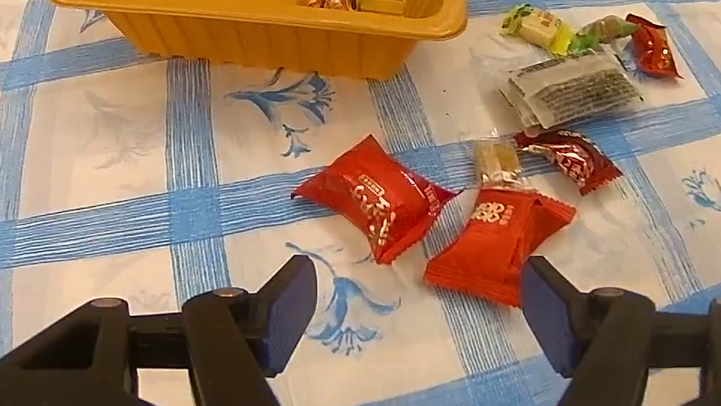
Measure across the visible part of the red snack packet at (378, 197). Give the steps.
Actual size ≈ 5.2 cm
Edges: (333, 162), (425, 233)
Apparent size = √((425 - 333)² + (233 - 162)²) = 116 px
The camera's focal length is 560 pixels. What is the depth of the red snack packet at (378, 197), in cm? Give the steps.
Depth = focal length · actual size / apparent size = 560 · 5.2 / 116 = 25.1 cm
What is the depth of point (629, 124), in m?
0.317
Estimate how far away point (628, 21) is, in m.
0.352
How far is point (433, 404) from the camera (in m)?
0.210
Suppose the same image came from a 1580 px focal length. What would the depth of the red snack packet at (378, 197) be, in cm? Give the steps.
Depth = focal length · actual size / apparent size = 1580 · 5.2 / 116 = 70.8 cm
